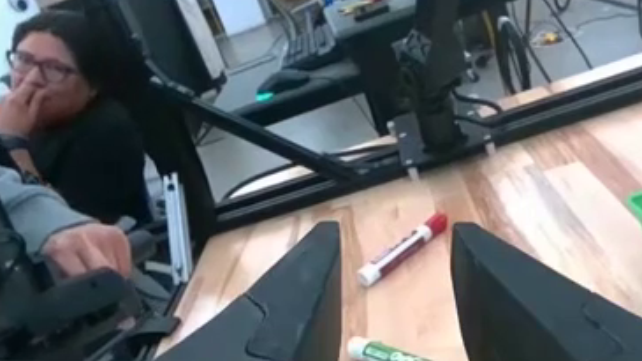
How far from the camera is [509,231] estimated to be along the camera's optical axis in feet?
1.887

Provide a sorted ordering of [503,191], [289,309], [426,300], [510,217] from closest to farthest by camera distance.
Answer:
[289,309]
[426,300]
[510,217]
[503,191]

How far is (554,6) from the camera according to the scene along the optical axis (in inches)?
158.44

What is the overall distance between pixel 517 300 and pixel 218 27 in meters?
4.802

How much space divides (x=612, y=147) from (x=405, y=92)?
0.848 feet

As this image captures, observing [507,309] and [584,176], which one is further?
[584,176]

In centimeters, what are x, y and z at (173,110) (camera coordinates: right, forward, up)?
(-19.6, 76.3, 9.4)

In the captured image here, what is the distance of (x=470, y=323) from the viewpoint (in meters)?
0.095

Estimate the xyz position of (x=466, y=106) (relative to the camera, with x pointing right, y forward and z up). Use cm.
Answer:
(20.5, 78.7, 10.4)

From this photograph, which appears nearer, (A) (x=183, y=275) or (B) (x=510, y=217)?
(B) (x=510, y=217)

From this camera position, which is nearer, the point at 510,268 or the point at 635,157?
the point at 510,268

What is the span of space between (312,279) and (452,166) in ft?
2.290

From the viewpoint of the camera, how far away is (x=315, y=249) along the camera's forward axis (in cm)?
9.3

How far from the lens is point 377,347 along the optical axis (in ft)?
1.534

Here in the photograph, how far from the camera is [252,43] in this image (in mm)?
4671

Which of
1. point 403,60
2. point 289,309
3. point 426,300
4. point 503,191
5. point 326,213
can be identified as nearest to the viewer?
point 289,309

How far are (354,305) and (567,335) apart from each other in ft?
1.667

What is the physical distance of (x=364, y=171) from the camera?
2.584 feet

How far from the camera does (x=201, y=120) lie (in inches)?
32.14

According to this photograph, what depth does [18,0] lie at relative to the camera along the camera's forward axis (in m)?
3.755

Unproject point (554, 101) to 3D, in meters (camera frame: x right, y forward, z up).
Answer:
(0.326, 0.777, 0.110)

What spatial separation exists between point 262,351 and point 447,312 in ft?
1.520

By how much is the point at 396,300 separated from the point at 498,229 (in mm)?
134
